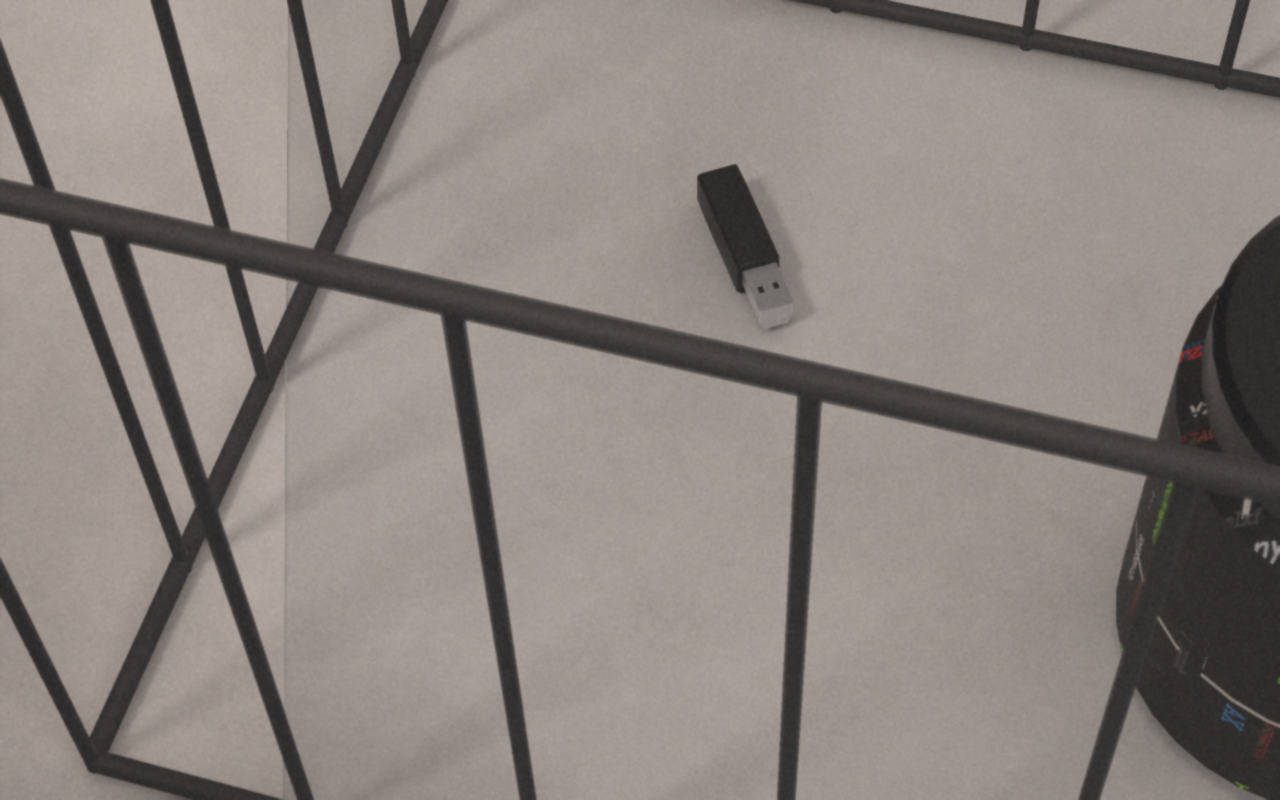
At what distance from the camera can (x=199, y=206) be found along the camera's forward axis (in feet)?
1.86

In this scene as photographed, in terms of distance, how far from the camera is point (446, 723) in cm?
49.3

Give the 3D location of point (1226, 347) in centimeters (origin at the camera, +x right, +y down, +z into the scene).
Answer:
(10.0, -0.9, 41.3)

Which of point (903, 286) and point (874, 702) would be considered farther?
point (903, 286)

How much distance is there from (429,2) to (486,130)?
1.56 inches

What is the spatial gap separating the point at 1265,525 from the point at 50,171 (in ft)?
1.00

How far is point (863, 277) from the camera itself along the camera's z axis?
552 mm

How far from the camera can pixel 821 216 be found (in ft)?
1.84

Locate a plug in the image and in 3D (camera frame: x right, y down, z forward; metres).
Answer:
(744,243), at (0.023, -0.035, 0.544)

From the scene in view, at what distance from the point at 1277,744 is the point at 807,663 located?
3.80 inches

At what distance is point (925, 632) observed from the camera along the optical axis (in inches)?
19.75

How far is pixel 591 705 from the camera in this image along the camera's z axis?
0.49 m

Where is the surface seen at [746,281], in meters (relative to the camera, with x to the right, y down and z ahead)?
(0.024, -0.026, 0.541)

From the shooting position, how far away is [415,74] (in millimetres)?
589

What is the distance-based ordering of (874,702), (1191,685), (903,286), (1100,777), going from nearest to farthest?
1. (1100,777)
2. (1191,685)
3. (874,702)
4. (903,286)

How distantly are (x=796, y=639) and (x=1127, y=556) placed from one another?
0.15 meters

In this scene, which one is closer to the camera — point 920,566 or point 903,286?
point 920,566

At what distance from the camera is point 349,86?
58.8 cm
